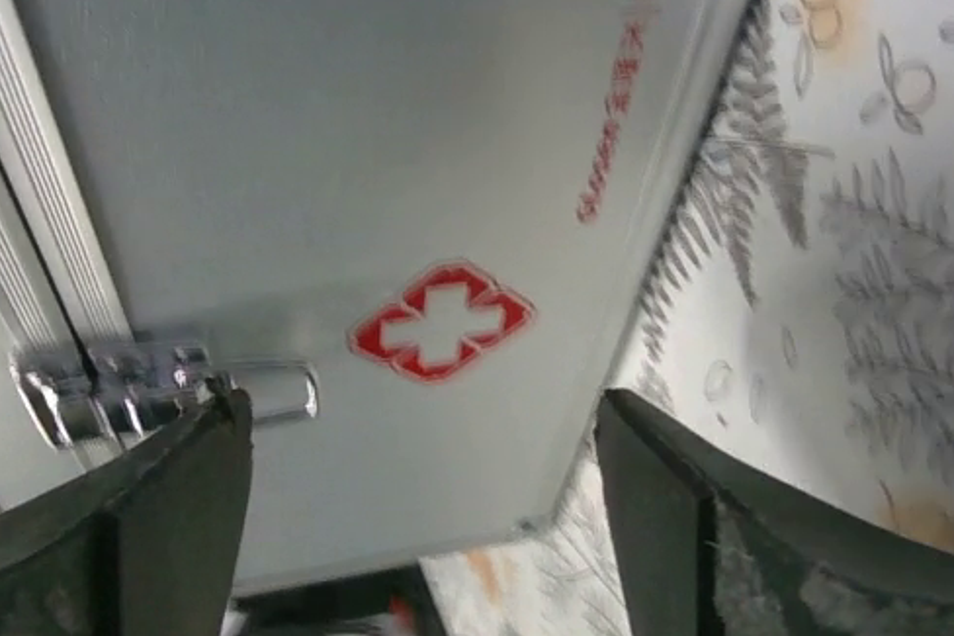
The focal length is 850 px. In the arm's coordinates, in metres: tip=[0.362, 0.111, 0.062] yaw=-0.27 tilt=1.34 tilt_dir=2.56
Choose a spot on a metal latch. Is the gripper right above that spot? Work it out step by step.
Metal latch: at (106, 394)
Going straight down, the gripper lands at: (733, 353)
Gap right in the image ≈ -0.022 m
Gap up in the image ≈ -0.003 m
Image right, in the arm's axes = (cos(yaw), sin(yaw)) = (cos(-0.27), sin(-0.27)) = (0.964, -0.267)
Image up, in the arm's axes = (-sin(yaw), cos(yaw)) = (0.267, 0.964)
Move = gap right × image right + gap up × image up = -0.022 × (0.964, -0.267) + (-0.003) × (0.267, 0.964) = (-0.022, 0.003) m
Target = tip + move = (0.362, 0.111) + (-0.022, 0.003) = (0.340, 0.114) m
Distance to move = √((-0.022)² + 0.003²) = 0.022 m
Lined up (within 0.02 m)? 0.022 ≥ 0.02, so no
